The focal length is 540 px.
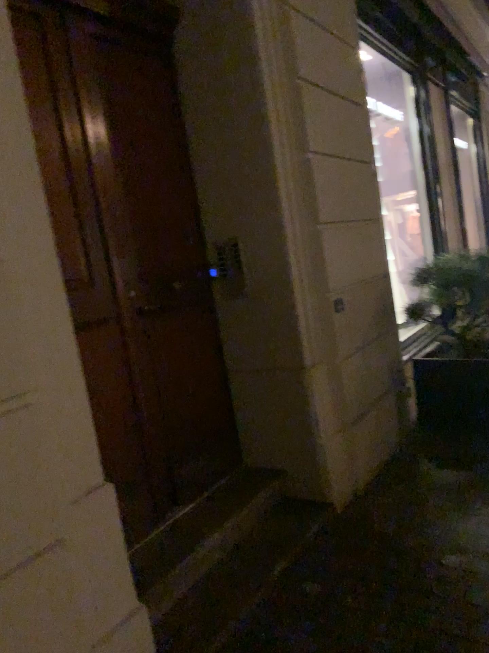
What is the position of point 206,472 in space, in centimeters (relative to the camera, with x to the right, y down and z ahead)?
(-19, 80, 285)

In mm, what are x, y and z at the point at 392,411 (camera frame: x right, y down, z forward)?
(987, 605, 3594)

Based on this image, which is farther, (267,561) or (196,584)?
(267,561)

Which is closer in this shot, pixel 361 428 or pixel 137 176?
pixel 137 176

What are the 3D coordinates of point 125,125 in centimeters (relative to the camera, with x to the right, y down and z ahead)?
(-56, -92, 258)

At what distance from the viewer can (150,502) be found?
249 cm

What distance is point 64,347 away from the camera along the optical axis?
1.54m

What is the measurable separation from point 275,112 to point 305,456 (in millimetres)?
1798

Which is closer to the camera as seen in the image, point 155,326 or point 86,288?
point 86,288

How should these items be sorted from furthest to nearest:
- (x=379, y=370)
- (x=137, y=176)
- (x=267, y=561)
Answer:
(x=379, y=370)
(x=137, y=176)
(x=267, y=561)

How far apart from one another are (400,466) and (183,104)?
2.46 meters

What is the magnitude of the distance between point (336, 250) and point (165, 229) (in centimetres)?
97

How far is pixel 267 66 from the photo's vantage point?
271cm

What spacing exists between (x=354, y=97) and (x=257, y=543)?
2.66 metres

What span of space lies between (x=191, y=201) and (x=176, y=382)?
1.00 metres

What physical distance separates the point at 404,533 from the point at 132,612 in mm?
1404

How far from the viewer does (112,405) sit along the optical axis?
7.77 ft

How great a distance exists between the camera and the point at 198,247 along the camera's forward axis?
300cm

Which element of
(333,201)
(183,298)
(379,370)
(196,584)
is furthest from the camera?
(379,370)

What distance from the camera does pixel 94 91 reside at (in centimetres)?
243

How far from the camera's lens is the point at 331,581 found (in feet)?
7.36

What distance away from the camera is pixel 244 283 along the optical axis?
298 centimetres

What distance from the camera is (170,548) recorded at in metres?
2.36
